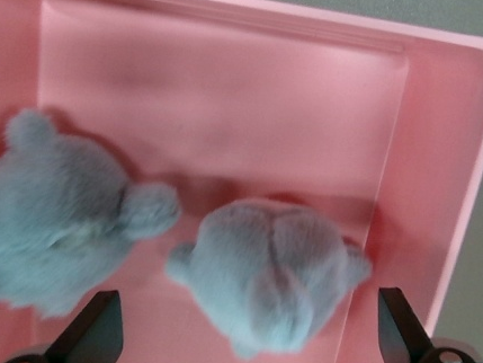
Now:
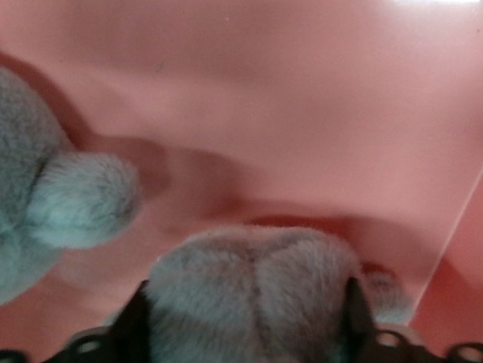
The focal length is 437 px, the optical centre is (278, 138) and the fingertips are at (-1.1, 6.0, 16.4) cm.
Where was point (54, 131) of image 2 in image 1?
[123, 173]
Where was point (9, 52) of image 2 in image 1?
[85, 128]
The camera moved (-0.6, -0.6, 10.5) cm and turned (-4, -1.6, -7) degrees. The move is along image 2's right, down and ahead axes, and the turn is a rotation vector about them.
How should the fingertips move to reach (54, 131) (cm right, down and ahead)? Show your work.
In image 1: (123, 173)
Lens distortion: small
Corrected for the turn = (123, 173) rotated by (4, 1.6, 7) degrees = (136, 124)
Disparity in x = 136 − 54 = 82 px
Pixels from centre = 136 − 278 = -142 px
Depth = (focal length × move right − pixels from centre × move ahead) / disparity = (437 × (-0.6) − (-142) × 10.5) / 82 = (-262.2 − (-1491)) / 82 = 1228.8 / 82 = 15.0 cm
Right of the camera = (x − centre x) × depth / focal length = (54 − 278) × 15.0 / 437 = -7.7 cm
Down from the camera = (y − centre y) × depth / focal length = (131 − 138) × 15.0 / 437 = -0.2 cm
From the fingertips = (right, down, depth) − fingertips = (-7.7, -0.2, 15.0) − (-1.1, 6.0, 16.4) = (-6.6, -6.2, -1.4) cm
Is that point where the fingertips would close? no
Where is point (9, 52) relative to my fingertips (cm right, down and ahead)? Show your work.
In image 1: (85, 128)
Lens distortion: small
Corrected for the turn = (85, 128) rotated by (4, 1.6, 7) degrees = (103, 75)
Disparity in x = 103 − 9 = 94 px
Pixels from centre = 103 − 278 = -175 px
Depth = (focal length × move right − pixels from centre × move ahead) / disparity = (437 × (-0.6) − (-175) × 10.5) / 94 = (-262.2 − (-1837.5)) / 94 = 1575.3 / 94 = 16.8 cm
Right of the camera ≈ -10.5 cm
Down from the camera ≈ -3.3 cm
From the fingertips = (right, down, depth) − fingertips = (-10.5, -3.3, 16.8) − (-1.1, 6.0, 16.4) = (-9.4, -9.3, 0.4) cm
Is that point where the fingertips would close? no
